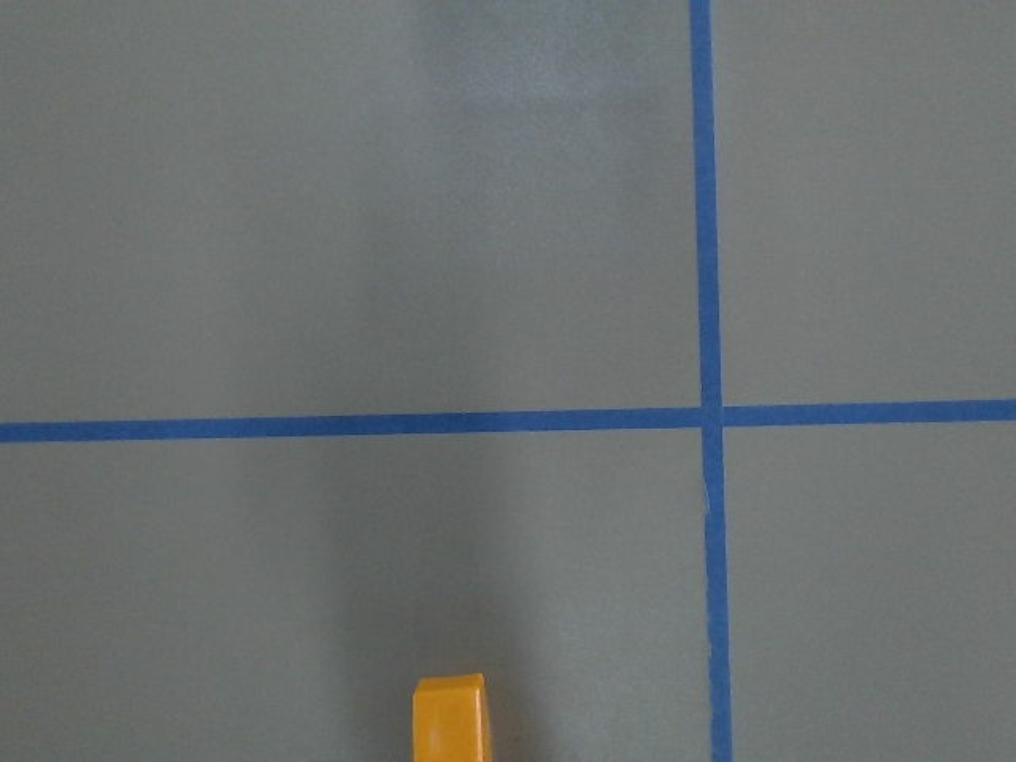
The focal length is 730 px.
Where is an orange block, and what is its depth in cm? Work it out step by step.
Position in the image: (450, 705)
Opposite edges: (413, 718), (488, 718)
Apparent size = 488 - 413 = 75 px
True size ≈ 3.4 cm
Depth = focal length * true size / apparent size = 730 * 3.4 / 75 = 33.1 cm
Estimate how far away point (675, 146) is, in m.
0.359
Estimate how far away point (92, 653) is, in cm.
36.5
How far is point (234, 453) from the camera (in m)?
0.365
